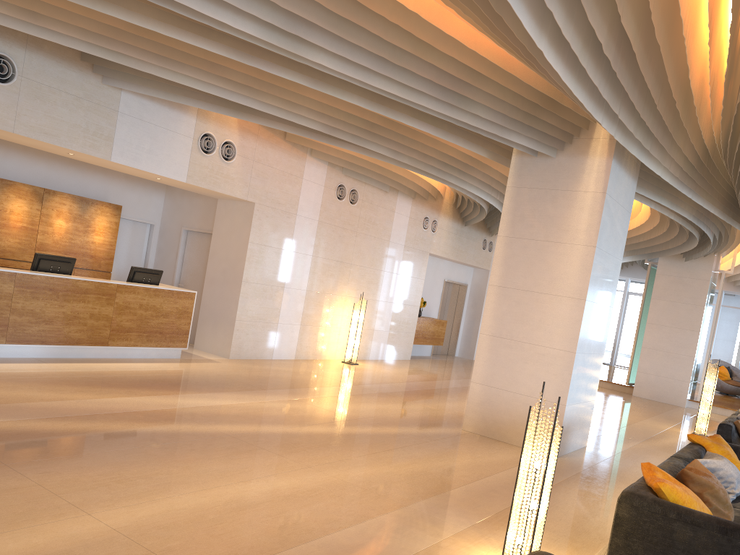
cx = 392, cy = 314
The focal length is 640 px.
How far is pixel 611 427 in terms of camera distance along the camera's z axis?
414 inches

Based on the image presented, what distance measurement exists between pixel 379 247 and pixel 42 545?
10675mm

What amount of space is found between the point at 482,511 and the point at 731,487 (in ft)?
7.53

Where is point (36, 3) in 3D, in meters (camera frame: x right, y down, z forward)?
(-3.46, -3.03, 6.24)

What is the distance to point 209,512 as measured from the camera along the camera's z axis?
4108 millimetres

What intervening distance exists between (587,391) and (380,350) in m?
6.71

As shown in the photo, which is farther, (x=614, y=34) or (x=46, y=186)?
(x=46, y=186)

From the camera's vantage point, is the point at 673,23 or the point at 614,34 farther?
the point at 673,23

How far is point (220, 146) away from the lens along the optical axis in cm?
967

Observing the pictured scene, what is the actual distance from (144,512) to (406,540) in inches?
65.5

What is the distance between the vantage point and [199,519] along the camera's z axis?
3981 millimetres

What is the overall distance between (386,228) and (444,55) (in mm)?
7615

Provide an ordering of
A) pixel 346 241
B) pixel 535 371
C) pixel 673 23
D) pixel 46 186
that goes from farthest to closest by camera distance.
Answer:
pixel 346 241
pixel 46 186
pixel 535 371
pixel 673 23

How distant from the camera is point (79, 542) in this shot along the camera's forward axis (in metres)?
3.41

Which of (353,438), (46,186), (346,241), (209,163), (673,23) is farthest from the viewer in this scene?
(346,241)

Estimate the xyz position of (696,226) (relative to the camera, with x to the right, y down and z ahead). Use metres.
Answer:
(5.39, -1.56, 11.37)

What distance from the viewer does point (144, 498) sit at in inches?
163

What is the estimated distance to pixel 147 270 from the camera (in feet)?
30.9

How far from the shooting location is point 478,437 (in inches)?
310

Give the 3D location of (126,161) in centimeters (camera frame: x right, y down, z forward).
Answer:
(-351, -202, 845)

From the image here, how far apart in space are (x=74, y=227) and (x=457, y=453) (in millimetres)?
7351

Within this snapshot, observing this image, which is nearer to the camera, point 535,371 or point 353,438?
point 353,438

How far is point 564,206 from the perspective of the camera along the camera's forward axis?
762 cm
